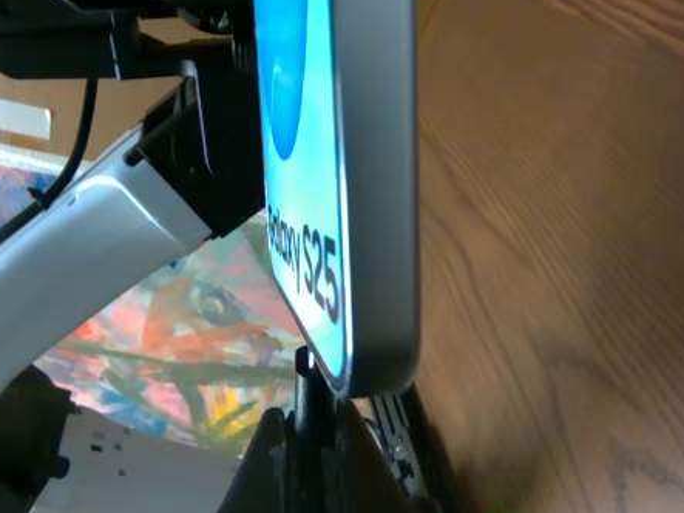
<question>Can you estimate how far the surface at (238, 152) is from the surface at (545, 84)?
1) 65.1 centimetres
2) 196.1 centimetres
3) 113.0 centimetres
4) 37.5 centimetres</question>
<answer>4</answer>
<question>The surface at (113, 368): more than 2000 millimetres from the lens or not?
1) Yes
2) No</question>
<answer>2</answer>
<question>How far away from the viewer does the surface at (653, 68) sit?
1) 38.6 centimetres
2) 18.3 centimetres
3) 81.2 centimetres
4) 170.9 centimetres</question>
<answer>1</answer>
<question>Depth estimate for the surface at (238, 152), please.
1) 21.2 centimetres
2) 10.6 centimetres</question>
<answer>1</answer>
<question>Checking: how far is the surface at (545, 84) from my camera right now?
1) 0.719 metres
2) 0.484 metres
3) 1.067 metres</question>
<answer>2</answer>
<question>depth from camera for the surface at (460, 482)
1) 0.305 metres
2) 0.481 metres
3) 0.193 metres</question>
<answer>2</answer>
